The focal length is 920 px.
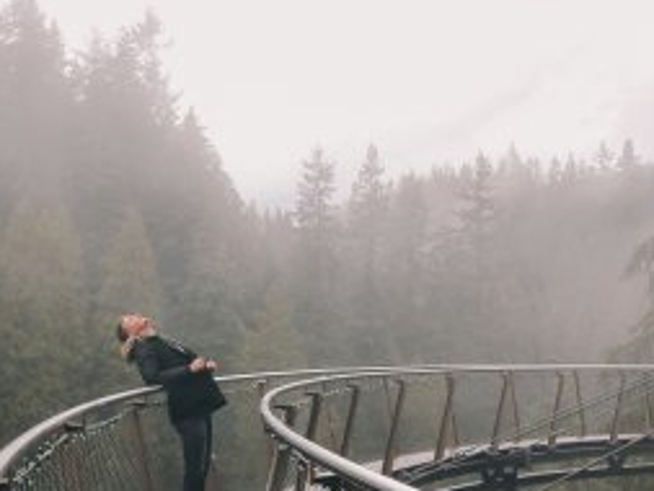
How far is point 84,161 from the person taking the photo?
68772 mm

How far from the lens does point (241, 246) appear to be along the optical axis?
73.9 metres

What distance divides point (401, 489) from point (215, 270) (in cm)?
5458

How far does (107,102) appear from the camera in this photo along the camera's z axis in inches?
2906

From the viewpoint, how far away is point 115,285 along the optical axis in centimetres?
4635

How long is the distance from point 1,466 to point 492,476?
34.9ft

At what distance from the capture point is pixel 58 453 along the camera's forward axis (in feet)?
13.7

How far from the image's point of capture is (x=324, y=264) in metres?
69.7

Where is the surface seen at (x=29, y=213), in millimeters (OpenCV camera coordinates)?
(-16045, -1666, 49273)

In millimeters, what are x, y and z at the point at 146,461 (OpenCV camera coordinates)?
(-1302, 1545, 6379)

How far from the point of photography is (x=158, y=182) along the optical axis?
7209 centimetres

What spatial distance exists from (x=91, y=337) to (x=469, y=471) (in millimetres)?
29507

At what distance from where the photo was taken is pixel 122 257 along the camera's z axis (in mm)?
48802

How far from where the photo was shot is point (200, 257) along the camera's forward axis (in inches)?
2283

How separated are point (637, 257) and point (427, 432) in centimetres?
3522

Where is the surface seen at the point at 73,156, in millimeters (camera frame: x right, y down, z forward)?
(-19081, -6510, 69469)

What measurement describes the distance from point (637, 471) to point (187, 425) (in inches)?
332
